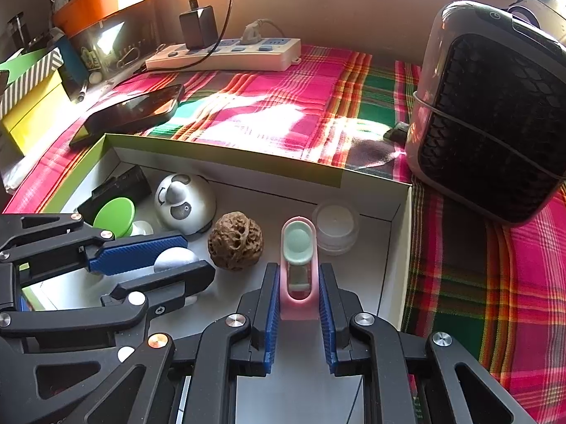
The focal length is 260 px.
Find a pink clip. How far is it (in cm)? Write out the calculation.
Position in the image: (299, 285)
Edge pixels: (280, 268), (318, 268)
Size in the image = 318 - 280 = 38 px
Actual size ~ 1.7 cm
Distance = focal length * actual size / size in the image = 260 * 1.7 / 38 = 11.6 cm
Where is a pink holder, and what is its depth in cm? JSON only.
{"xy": [292, 309], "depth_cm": 10.4}
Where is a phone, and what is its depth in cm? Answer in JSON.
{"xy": [151, 109], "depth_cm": 23.2}
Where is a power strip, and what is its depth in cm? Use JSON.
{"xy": [273, 53], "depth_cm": 27.2}
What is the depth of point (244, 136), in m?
0.21
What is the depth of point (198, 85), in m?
0.28
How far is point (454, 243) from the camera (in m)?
0.14
